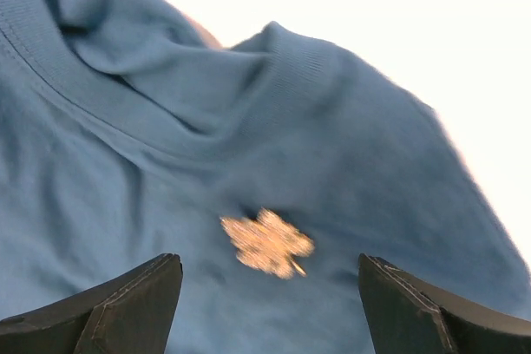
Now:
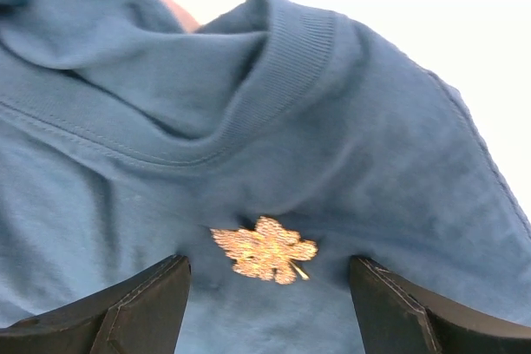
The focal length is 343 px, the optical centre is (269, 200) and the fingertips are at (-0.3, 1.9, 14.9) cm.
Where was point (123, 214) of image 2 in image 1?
[149, 200]
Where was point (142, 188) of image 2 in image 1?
[166, 178]
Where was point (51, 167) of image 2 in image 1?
[97, 156]
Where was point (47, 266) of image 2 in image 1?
[82, 239]
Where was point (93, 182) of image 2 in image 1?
[128, 171]
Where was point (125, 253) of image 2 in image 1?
[147, 234]
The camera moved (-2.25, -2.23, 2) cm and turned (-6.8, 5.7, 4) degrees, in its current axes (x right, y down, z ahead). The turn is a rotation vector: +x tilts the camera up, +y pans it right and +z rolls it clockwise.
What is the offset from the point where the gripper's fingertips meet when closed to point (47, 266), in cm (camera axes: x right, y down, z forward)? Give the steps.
Same point in image 1: (82, 239)
Lens distortion: small
Corrected for the turn = (82, 239) rotated by (6.8, -5.7, -4) degrees = (39, 214)
Shift in y = 214 − 266 = -52 px
Pixels from centre = 214 − 200 = 14 px
Depth = (focal length × move down − pixels from centre × move ahead) ÷ shift = (343 × (-2.23) − 14 × 2) ÷ (-52) = (-764.89 − 28) ÷ (-52) = -792.89 ÷ (-52) = 15.2 cm
Right of the camera ≈ -10.0 cm
Down from the camera ≈ 3.0 cm
Offset = (right, down, depth) − fingertips = (-10.0, 3.0, 15.2) − (-0.3, 1.9, 14.9) = (-9.7, 1.1, 0.3) cm
If I closed now, would that point be between the fingertips? no
